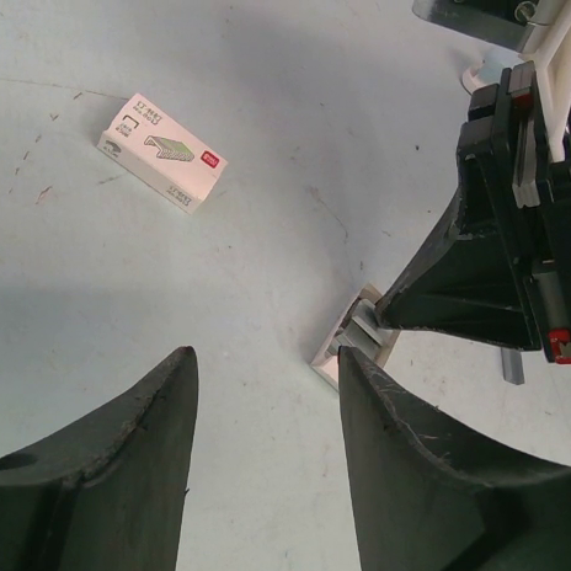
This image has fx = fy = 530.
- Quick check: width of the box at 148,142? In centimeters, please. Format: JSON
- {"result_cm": 3.2}
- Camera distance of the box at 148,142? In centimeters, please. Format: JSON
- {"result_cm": 24.4}
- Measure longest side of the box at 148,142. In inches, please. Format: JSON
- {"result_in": 2.1}
